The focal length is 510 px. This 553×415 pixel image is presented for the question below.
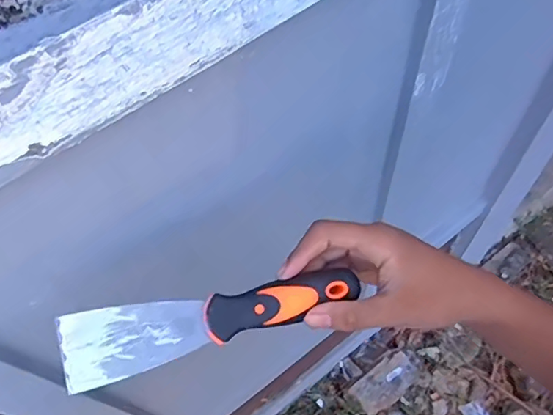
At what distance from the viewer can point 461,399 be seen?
4.820ft

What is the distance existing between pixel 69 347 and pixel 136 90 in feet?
0.576

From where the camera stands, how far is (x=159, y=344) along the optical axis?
1.136 ft

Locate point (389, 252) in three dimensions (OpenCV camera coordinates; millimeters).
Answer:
(79, 32, 357)

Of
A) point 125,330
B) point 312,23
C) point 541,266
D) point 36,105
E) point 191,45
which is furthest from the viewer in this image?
point 541,266

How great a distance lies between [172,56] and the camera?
0.278 metres

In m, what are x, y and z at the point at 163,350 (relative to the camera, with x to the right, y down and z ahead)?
(-0.077, 0.098, 0.347)

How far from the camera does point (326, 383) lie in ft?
4.630

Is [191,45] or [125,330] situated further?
[125,330]

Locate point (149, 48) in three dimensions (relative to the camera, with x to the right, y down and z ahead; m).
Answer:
(-0.066, -0.083, 0.264)

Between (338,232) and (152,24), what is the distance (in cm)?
18.5

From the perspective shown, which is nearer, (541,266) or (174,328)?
(174,328)

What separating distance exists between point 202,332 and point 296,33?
0.825ft

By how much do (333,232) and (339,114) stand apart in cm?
18.0

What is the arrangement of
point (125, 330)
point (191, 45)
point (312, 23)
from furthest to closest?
point (312, 23) > point (125, 330) > point (191, 45)

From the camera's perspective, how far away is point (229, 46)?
11.82 inches

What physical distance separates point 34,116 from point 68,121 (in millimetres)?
18

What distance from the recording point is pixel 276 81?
451 millimetres

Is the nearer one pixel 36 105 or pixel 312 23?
pixel 36 105

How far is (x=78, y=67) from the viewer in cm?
24.7

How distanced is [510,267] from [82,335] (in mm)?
1561

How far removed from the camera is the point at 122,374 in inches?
13.31

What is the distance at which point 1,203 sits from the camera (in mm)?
317
